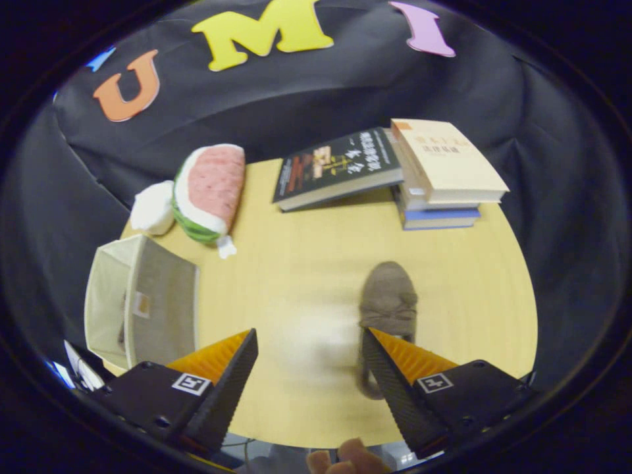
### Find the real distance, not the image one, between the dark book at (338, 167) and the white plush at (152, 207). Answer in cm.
approx. 47.1 centimeters

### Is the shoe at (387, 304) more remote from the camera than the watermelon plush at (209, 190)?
no

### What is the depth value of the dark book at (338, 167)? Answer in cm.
approx. 38.2 centimeters

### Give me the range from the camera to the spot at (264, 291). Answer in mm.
approx. 355 millimeters

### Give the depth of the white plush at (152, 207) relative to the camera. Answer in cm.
approx. 42.3 centimeters

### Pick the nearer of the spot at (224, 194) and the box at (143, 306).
the box at (143, 306)

